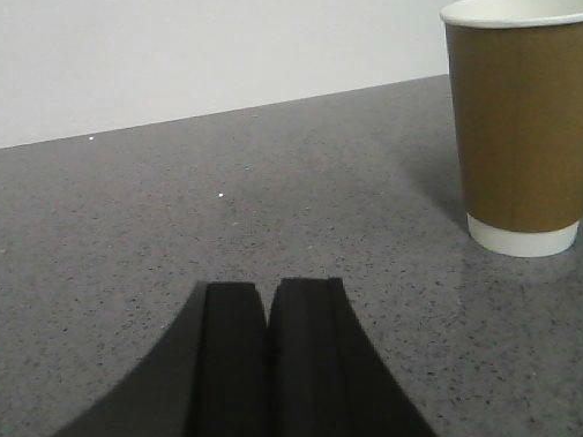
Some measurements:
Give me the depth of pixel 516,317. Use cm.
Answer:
28.1
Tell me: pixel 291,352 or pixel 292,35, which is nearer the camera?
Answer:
pixel 291,352
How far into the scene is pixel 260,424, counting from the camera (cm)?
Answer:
7.7
